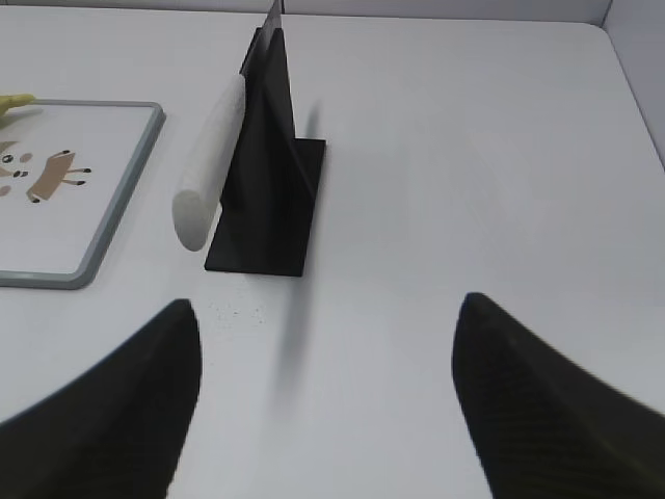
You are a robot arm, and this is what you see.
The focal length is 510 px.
Give the range difference of pixel x=168, y=241 relative to pixel x=569, y=409. In m, please. about 0.347 m
Of pixel x=251, y=45 and pixel x=413, y=470, which one is farther from the camera? pixel x=251, y=45
Let me know the depth of pixel x=88, y=120. In m, please. about 0.512 m
How far away from the viewer does pixel x=6, y=337 sit? In m, please. about 0.371 m
what is distance of pixel x=375, y=362 to the camera
In m, please. about 0.351 m
